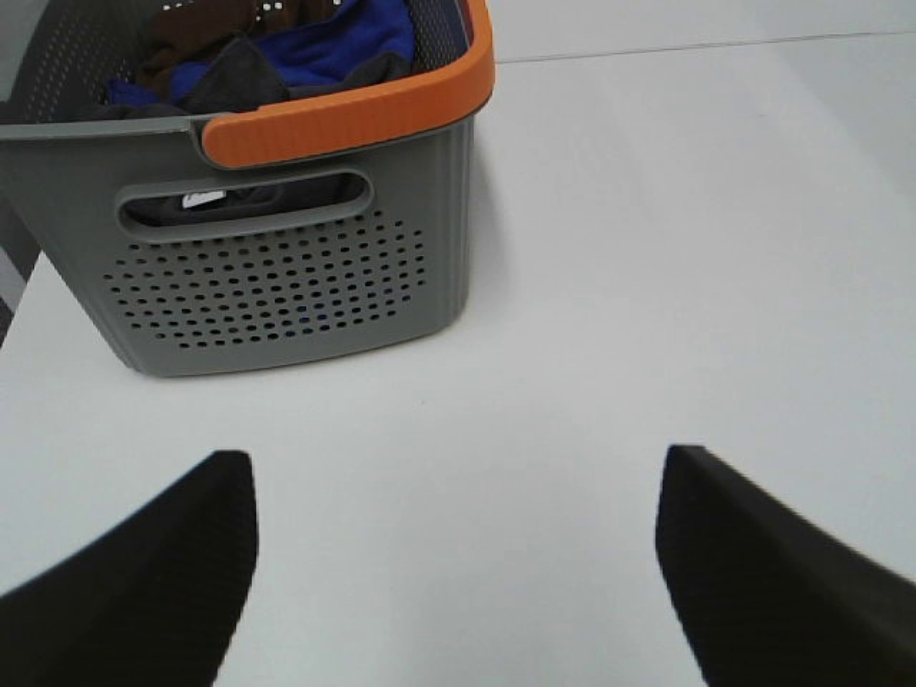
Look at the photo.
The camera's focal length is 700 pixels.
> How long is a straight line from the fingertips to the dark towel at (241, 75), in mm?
roughly 425mm
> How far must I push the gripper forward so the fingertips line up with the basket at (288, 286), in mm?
274mm or so.
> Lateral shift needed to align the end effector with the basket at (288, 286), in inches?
Probably 4in to the left.
